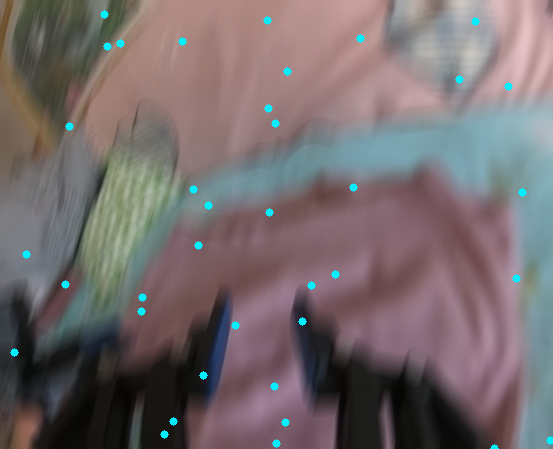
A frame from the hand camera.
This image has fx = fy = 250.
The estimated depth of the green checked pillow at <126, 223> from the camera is 50.0 centimeters.
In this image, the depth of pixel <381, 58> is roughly 25.6 centimeters.
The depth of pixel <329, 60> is 27.7 centimeters.
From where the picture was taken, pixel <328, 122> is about 35.3 centimeters away.
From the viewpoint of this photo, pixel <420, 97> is 27.7 centimeters away.
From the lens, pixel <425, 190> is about 20.4 centimeters away.
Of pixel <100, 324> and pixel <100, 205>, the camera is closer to pixel <100, 324>.
